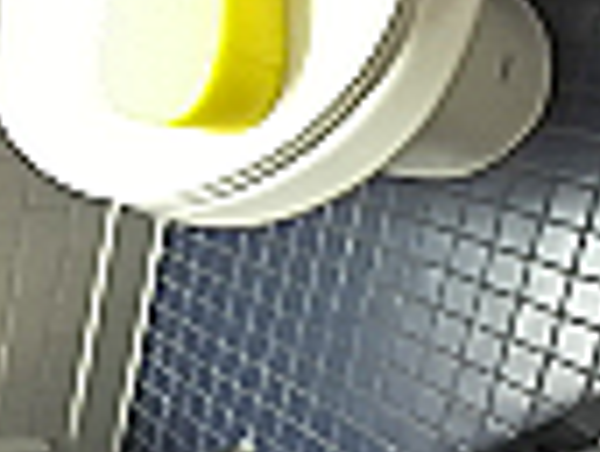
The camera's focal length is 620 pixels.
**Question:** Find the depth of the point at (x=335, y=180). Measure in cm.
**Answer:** Approximately 45 cm.

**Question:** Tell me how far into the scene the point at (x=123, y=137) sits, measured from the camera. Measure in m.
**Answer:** It's roughly 0.51 m from the lens.

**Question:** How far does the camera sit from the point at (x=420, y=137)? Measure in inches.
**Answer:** The camera is 24 in from the point at (x=420, y=137).

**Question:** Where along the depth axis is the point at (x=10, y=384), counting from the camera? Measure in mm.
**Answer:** It's 1092 mm away.

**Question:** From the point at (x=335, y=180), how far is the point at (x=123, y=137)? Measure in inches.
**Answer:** About 7 in, straight-line.

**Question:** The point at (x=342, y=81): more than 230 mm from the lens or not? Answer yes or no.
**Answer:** Yes.

